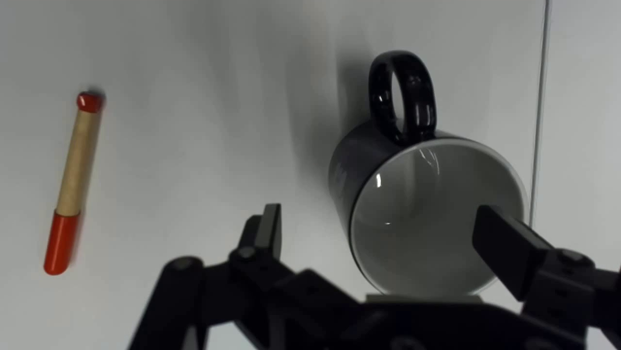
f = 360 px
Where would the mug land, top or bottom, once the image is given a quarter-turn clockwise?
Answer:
bottom
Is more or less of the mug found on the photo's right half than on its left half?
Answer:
more
